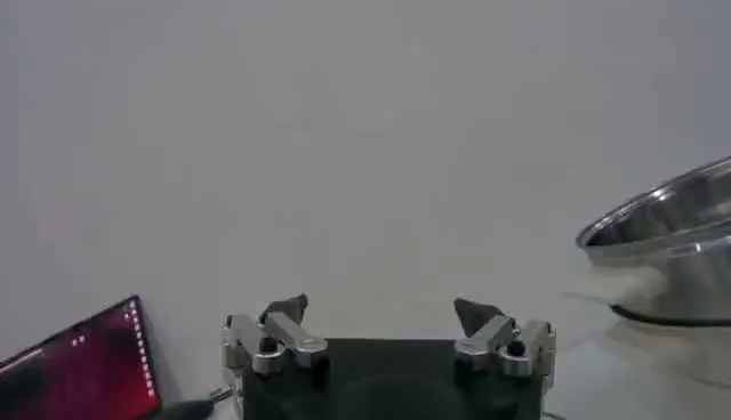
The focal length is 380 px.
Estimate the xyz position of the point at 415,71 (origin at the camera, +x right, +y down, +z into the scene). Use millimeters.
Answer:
(92, -245, 662)

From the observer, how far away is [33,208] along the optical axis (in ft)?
2.449

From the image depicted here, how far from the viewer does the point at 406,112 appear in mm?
668

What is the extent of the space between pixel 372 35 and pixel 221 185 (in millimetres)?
389

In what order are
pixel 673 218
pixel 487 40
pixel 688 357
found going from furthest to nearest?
pixel 487 40 > pixel 673 218 > pixel 688 357

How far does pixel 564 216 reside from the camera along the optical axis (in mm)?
661

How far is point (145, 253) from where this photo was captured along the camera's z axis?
2.399ft

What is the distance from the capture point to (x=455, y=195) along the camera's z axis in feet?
2.202

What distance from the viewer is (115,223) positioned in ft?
2.404

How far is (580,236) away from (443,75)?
0.380 m

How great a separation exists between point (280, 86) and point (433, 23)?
0.293 meters

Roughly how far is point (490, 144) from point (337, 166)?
27.4 centimetres

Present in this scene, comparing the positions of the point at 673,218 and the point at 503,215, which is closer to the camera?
the point at 673,218

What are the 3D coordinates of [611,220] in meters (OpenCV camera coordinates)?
(0.287, 0.012, 0.432)

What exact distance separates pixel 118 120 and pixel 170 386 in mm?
530

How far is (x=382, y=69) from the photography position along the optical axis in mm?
667

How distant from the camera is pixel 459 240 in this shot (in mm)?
676

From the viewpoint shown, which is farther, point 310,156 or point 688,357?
point 310,156

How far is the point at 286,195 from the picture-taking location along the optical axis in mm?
698

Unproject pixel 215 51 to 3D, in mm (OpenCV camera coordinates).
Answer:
(-273, -293, 692)

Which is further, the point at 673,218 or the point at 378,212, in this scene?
the point at 378,212

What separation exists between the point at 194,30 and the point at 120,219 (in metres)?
0.390

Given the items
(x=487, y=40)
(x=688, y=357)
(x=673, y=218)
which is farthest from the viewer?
(x=487, y=40)
